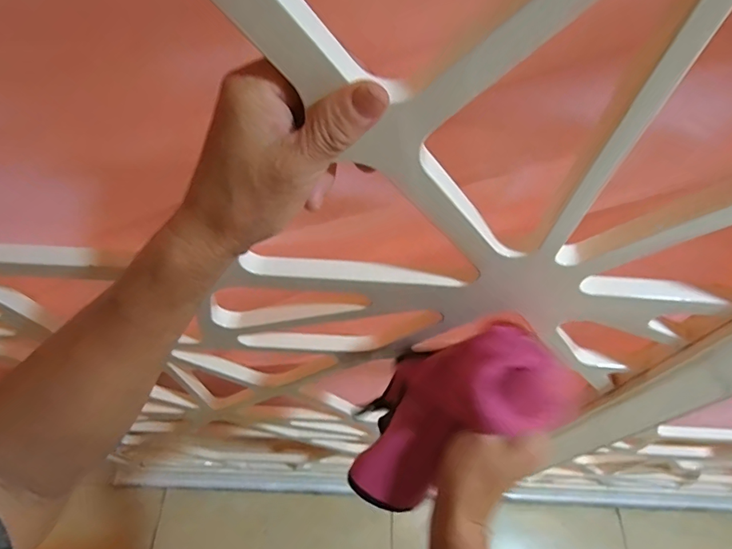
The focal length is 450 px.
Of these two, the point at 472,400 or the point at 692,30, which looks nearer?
the point at 692,30

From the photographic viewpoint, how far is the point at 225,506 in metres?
1.06

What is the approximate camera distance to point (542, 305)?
0.34 metres

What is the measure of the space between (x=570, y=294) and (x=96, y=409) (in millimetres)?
306

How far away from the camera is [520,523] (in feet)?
3.59

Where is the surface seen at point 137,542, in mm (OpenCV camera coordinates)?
(-498, 584, 975)

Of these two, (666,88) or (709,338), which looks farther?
(709,338)

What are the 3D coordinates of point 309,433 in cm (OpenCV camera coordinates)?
(-9.5, 26.7, 74.9)

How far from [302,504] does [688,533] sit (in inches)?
38.12

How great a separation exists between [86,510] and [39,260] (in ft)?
3.02

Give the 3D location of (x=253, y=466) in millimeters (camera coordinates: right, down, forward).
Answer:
(-262, 447, 1041)

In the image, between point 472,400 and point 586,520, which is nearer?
point 472,400

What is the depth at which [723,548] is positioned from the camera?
42.46 inches

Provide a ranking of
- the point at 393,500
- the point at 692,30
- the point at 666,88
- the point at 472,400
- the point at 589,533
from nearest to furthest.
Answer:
1. the point at 692,30
2. the point at 666,88
3. the point at 472,400
4. the point at 393,500
5. the point at 589,533

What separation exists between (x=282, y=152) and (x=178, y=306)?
10.2 centimetres

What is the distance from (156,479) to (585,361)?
1.01m

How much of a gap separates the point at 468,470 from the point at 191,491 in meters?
0.99

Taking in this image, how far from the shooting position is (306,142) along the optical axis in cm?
18.7

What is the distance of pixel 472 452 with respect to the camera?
29.6cm

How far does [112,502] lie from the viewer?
1.00 m

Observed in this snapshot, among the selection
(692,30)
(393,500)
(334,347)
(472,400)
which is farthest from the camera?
(334,347)

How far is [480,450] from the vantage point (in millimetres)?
296

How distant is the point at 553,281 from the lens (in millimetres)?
304
